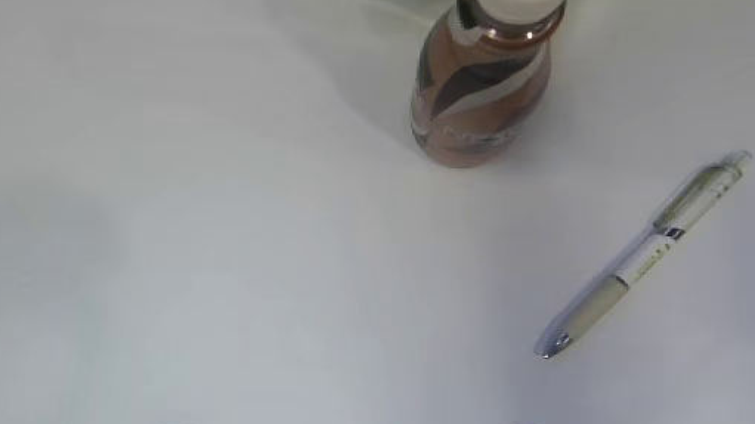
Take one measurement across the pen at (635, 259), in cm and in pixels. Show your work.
Real size ≈ 15.1 cm
Edge pixels: (542, 357), (741, 150)
Size in pixels = √((741 − 542)² + (357 − 150)²) = 287 px
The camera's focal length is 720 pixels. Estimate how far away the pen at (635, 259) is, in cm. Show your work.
Depth = focal length × real size / size in pixels = 720 × 15.1 / 287 = 37.9 cm
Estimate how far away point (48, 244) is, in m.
0.393
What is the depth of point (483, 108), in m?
0.303
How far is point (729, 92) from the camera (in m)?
0.387
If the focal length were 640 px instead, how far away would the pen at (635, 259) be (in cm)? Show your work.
Depth = focal length × real size / size in pixels = 640 × 15.1 / 287 = 33.7 cm
